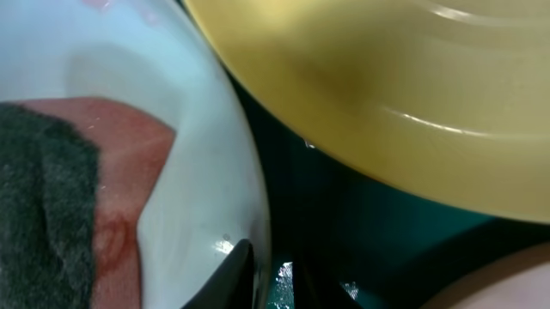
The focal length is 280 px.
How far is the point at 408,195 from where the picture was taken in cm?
9.0

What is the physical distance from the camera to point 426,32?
0.075 meters

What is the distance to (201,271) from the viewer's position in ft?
0.350

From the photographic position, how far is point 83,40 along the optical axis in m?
0.104

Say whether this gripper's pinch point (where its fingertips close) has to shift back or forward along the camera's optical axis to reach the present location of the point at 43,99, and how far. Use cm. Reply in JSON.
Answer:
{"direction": "forward", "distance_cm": 2.1}

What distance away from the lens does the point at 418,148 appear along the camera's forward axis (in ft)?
0.244

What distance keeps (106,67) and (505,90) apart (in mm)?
130

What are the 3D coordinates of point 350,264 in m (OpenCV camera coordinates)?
(0.027, 0.039, 0.098)

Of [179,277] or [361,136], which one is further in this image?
[179,277]

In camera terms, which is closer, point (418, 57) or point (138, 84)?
point (418, 57)

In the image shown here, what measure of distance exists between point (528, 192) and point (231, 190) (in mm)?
81

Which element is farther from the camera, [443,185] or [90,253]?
[90,253]

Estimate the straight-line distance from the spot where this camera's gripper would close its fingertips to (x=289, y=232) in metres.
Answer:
0.011

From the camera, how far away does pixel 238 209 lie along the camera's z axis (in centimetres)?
9.7

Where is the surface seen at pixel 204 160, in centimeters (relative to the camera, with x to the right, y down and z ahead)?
(-2.4, 0.3, 9.8)

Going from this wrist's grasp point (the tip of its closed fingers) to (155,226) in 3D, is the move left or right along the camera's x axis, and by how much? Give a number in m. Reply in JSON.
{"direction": "left", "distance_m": 0.045}

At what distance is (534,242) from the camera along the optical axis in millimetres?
83

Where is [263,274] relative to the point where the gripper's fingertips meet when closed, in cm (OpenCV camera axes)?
(-0.3, 0.8, 0.5)

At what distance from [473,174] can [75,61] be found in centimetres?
14.0

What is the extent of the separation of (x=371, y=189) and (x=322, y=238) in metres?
0.025

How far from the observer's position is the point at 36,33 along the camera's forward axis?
11.0 centimetres

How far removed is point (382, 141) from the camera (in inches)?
2.98

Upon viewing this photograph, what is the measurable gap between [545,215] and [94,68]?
145mm

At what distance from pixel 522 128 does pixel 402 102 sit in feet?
0.100

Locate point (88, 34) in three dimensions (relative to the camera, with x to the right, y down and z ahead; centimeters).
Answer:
(-6.9, -4.4, 10.3)
